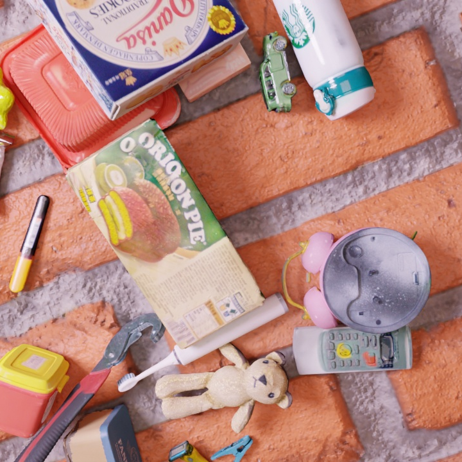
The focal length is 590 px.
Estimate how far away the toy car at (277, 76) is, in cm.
66.8
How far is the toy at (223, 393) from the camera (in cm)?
68.4
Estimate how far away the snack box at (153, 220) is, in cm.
65.7
